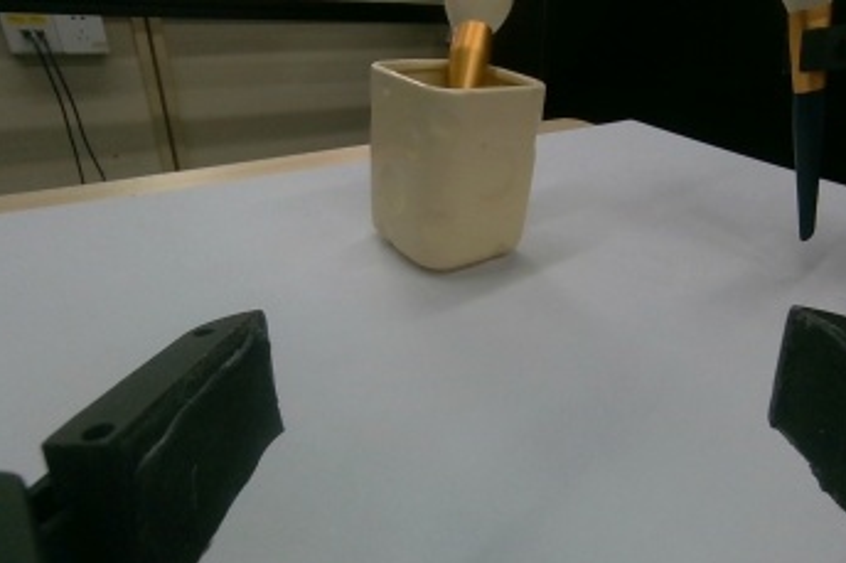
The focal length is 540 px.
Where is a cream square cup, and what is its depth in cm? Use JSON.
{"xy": [453, 136], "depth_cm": 27.5}
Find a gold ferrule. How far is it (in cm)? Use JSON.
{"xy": [470, 40], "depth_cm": 31.8}
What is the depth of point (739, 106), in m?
1.005
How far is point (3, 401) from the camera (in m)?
0.210
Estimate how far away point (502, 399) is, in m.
0.238
